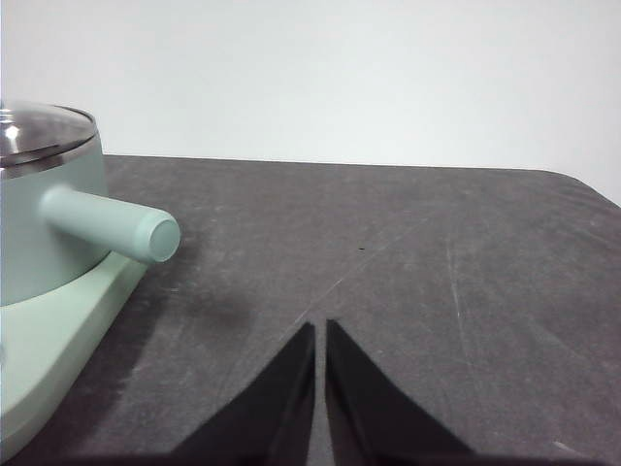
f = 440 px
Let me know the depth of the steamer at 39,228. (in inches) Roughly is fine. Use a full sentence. The steamer at 39,228 appears at a camera distance of 10 in.
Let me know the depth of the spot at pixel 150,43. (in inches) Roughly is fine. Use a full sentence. The spot at pixel 150,43 appears at a camera distance of 25 in.
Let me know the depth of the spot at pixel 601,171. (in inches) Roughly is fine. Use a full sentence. The spot at pixel 601,171 appears at a camera distance of 29 in.
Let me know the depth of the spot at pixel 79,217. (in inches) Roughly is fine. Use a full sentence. The spot at pixel 79,217 appears at a camera distance of 10 in.
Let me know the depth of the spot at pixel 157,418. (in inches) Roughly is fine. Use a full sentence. The spot at pixel 157,418 appears at a camera distance of 11 in.
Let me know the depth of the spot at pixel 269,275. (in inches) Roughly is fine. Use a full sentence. The spot at pixel 269,275 appears at a camera distance of 16 in.
